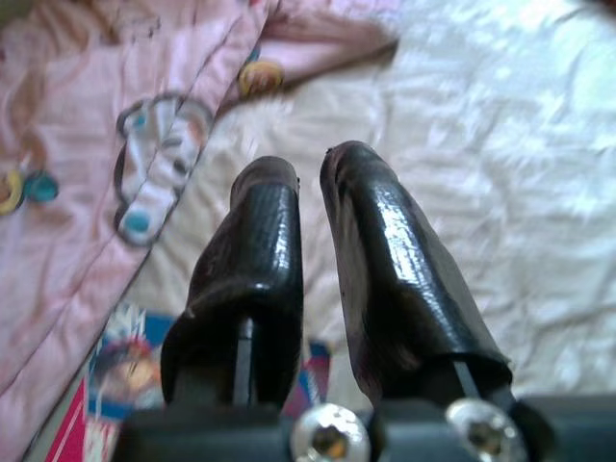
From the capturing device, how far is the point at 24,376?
32.6 centimetres

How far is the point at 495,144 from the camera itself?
20.16 inches

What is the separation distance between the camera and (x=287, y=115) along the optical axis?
0.545m

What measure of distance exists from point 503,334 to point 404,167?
227 mm

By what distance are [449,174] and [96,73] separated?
46.5cm

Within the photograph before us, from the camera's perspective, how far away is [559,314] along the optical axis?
372 millimetres

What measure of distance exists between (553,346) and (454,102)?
365 millimetres

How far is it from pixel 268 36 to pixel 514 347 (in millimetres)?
537

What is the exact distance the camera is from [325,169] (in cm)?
10.0

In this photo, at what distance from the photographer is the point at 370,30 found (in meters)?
0.601

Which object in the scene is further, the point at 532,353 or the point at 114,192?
the point at 114,192

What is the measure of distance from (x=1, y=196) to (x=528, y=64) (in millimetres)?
752

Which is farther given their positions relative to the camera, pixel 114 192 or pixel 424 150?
pixel 424 150

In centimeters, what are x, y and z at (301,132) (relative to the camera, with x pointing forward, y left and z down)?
(52.6, 0.2, -13.0)

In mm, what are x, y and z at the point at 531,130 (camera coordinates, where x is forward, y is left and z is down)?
(527, -320, -135)

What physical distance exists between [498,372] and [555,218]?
1.480ft

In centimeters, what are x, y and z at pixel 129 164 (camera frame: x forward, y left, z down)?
(44.3, 20.1, -7.3)

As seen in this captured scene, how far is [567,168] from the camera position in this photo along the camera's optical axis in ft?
1.591

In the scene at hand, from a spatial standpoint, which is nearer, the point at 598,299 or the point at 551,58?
the point at 598,299

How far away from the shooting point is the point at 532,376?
0.339 meters

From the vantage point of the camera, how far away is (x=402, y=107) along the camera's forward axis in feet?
1.833

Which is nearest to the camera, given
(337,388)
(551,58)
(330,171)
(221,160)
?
(330,171)

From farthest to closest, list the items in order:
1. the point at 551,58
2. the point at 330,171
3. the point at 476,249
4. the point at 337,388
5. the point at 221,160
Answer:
the point at 551,58 > the point at 221,160 > the point at 476,249 > the point at 337,388 > the point at 330,171
